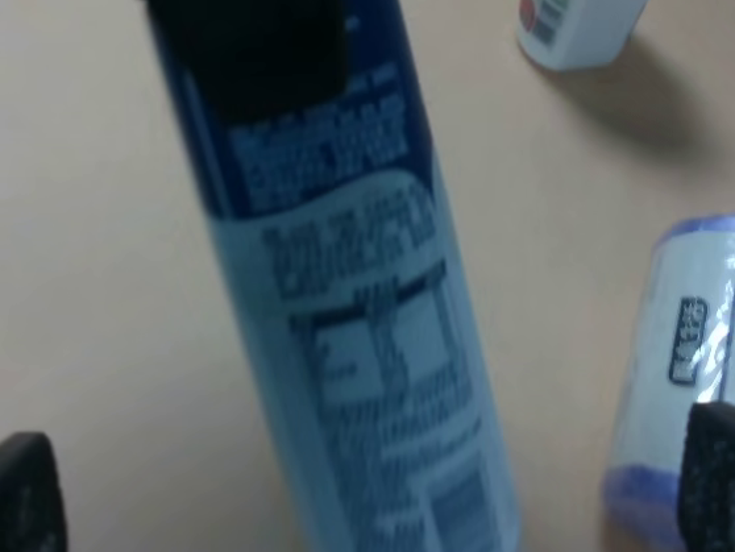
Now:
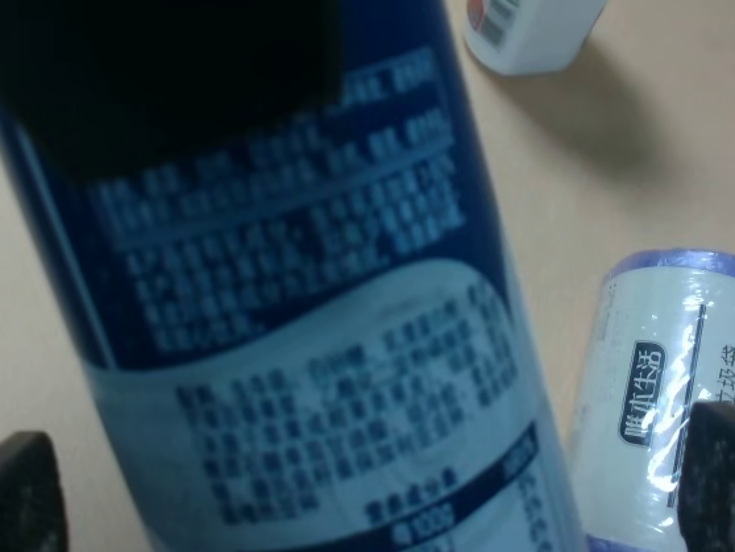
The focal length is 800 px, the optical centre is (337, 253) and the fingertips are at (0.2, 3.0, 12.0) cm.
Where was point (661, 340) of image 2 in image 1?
[704, 295]
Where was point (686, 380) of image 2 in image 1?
[727, 329]
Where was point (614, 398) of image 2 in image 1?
[662, 348]
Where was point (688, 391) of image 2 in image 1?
[729, 339]
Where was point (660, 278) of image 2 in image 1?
[701, 241]
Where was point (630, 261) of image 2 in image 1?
[674, 229]
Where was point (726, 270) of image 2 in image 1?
out of view
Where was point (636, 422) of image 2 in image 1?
[683, 366]
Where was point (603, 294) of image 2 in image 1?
[653, 261]
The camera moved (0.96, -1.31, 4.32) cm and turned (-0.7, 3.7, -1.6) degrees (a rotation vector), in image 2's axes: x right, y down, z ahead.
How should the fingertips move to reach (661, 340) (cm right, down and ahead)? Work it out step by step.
Same point in image 1: (704, 295)
Lens distortion: small
Corrected for the turn = (704, 295) rotated by (0.7, -3.7, 1.6) degrees = (642, 293)
Parallax in y = 293 - 340 = -47 px
Pixels from centre = 293 - 253 = 40 px
Depth = (focal length * move down - pixels from centre * move ahead) / parallax = (800 * (-1.31) - 40 * 4.32) / (-47) = (-1048 - 172.8) / (-47) = -1220.8 / (-47) = 26.0 cm
Right of the camera = (x - centre x) * depth / focal length = (661 - 337) * 26.0 / 800 = 10.5 cm
Down from the camera = (y - centre y) * depth / focal length = (340 - 253) * 26.0 / 800 = 2.8 cm
From the fingertips = (right, down, depth) - fingertips = (10.5, 2.8, 26.0) - (0.2, 3.0, 12.0) = (10.3, -0.2, 14.0) cm
Between the fingers? no
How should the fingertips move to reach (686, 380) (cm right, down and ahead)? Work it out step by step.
Same point in image 1: (727, 329)
Lens distortion: small
Corrected for the turn = (727, 329) rotated by (0.7, -3.7, 1.6) degrees = (662, 327)
Parallax in y = 327 - 380 = -53 px
Pixels from centre = 327 - 253 = 74 px
Depth = (focal length * move down - pixels from centre * move ahead) / parallax = (800 * (-1.31) - 74 * 4.32) / (-53) = (-1048 - 319.68) / (-53) = -1367.68 / (-53) = 25.8 cm
Right of the camera: about 11.1 cm
Down from the camera: about 4.0 cm
From the fingertips = (right, down, depth) - fingertips = (11.1, 4.0, 25.8) - (0.2, 3.0, 12.0) = (10.9, 1.0, 13.8) cm
Between the fingers? no
